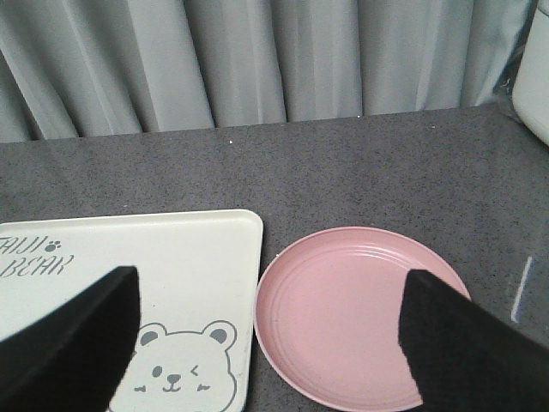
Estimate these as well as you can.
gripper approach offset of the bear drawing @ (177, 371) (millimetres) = 206
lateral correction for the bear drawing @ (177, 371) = left
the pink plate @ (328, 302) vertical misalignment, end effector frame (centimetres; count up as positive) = -19
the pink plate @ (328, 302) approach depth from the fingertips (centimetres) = 26
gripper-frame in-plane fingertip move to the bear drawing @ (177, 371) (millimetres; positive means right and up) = (-86, -223)
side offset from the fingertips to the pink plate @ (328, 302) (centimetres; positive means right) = +6
